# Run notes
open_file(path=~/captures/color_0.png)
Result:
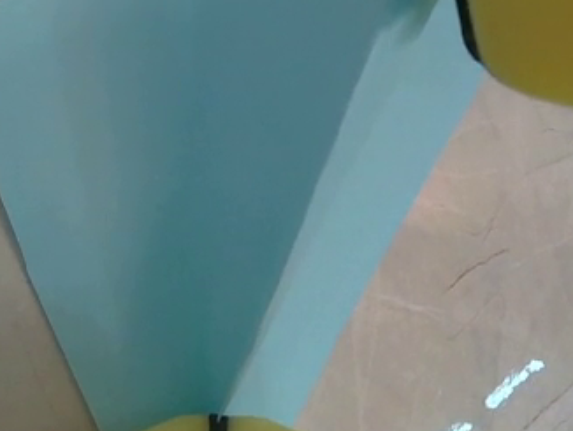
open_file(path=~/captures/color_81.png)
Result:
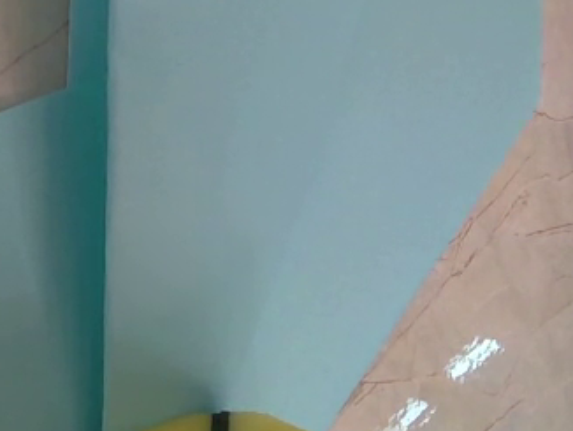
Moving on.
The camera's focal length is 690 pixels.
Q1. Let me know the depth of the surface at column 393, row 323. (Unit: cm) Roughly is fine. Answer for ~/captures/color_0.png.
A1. 12 centimetres

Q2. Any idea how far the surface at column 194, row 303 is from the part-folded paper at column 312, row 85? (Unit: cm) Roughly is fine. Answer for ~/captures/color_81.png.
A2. 4 centimetres

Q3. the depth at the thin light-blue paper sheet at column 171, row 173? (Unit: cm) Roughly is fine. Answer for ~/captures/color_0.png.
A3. 9 centimetres

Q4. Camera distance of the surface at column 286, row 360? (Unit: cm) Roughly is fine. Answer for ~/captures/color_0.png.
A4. 11 centimetres

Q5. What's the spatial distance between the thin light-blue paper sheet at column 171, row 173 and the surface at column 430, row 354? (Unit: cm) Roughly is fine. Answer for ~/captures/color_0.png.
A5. 6 centimetres

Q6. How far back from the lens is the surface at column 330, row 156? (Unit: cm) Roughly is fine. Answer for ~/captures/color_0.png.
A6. 11 centimetres

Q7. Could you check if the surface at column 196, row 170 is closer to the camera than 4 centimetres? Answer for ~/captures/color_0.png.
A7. no

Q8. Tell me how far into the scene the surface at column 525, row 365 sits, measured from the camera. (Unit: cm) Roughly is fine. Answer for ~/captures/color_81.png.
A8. 15 centimetres

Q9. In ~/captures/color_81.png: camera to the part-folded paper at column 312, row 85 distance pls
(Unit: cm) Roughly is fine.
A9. 10 centimetres

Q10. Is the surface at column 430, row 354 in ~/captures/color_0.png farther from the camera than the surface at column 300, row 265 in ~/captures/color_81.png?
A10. yes

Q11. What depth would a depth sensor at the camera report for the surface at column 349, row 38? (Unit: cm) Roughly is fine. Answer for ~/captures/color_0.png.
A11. 11 centimetres

